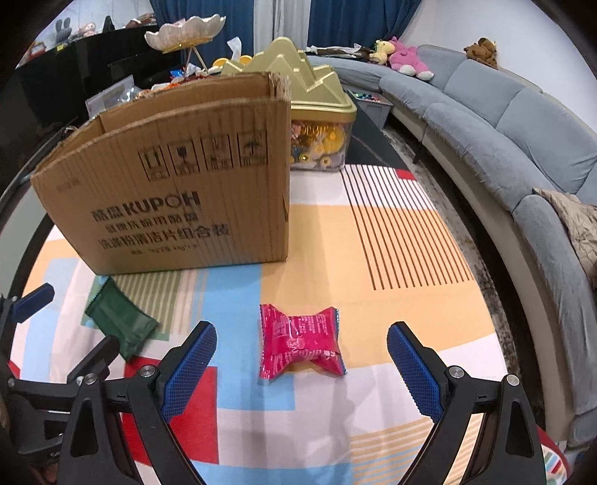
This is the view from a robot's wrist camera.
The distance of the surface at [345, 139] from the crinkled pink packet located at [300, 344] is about 10.6 inches.
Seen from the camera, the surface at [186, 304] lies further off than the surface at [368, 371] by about 1.0 inches.
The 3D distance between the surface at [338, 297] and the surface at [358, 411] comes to 4.1 inches.
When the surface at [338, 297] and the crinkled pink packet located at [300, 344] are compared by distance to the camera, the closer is the crinkled pink packet located at [300, 344].
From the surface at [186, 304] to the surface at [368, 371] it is 6.8 inches.
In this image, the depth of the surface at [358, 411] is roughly 5.8 inches.
